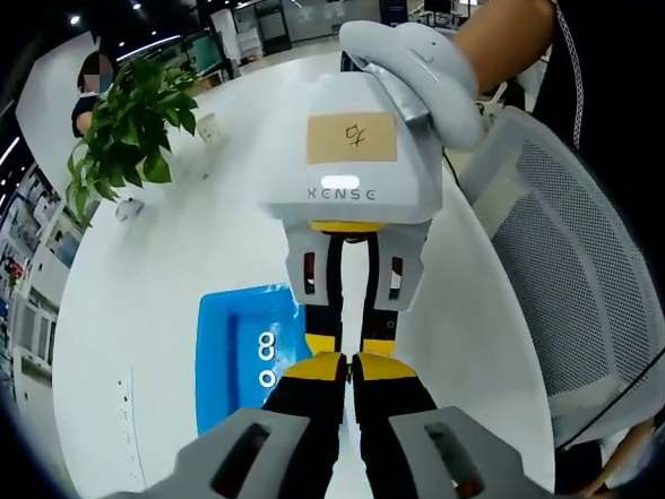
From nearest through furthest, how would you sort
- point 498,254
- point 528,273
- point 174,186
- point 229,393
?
point 229,393, point 528,273, point 498,254, point 174,186

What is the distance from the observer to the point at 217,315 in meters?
0.25

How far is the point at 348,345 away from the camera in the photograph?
240 mm

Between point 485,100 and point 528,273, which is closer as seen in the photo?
point 528,273

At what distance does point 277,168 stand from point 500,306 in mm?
280

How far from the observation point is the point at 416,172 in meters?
0.06

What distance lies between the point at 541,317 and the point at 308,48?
231.38 inches

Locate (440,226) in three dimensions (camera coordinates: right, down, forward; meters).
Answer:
(0.147, -0.031, 0.300)

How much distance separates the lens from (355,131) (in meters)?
0.06

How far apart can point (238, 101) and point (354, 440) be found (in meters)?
1.08

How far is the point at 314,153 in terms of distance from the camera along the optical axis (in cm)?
6.4

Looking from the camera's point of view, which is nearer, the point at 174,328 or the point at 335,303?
the point at 335,303

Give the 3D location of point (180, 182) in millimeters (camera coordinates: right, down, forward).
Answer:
(-386, -165, 497)

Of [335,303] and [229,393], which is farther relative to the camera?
[229,393]

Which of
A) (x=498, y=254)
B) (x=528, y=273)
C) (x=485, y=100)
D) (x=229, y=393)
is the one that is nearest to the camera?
(x=229, y=393)

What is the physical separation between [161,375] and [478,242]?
1.593 feet

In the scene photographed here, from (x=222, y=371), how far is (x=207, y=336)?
45 millimetres

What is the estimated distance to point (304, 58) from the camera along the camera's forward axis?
3.694 ft

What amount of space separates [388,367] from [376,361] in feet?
0.03

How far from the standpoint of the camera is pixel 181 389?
22.9 centimetres

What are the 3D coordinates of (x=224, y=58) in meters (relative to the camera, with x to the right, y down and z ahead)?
(-0.753, -1.269, 1.092)

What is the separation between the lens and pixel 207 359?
213mm

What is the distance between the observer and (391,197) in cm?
6.2
